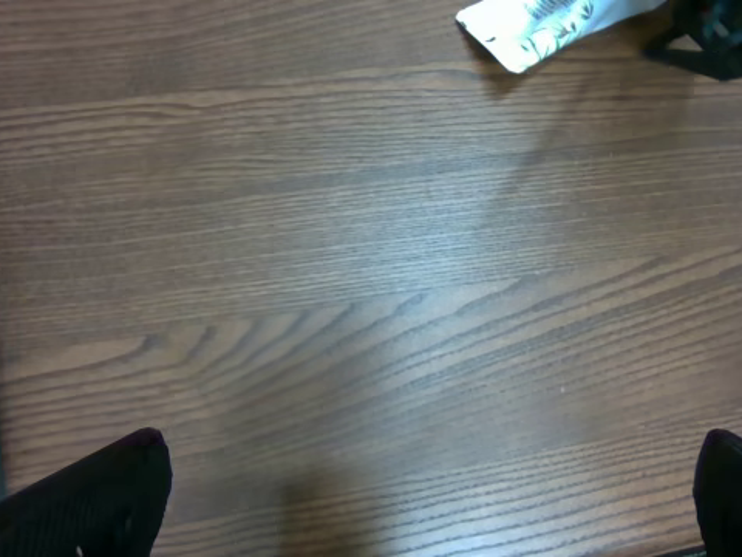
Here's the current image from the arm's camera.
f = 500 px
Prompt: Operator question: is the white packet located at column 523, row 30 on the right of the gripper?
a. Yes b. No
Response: a

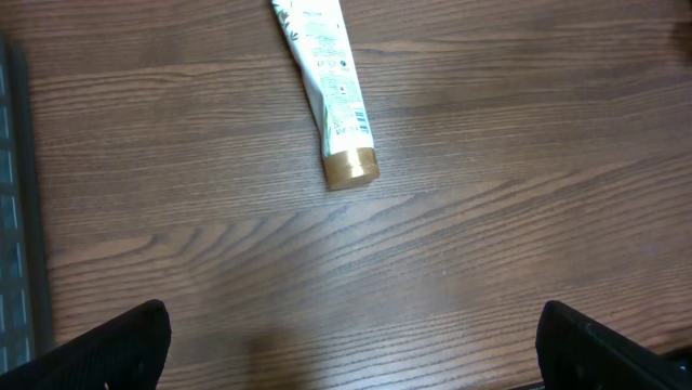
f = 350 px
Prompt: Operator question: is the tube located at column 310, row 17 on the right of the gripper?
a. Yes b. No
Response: b

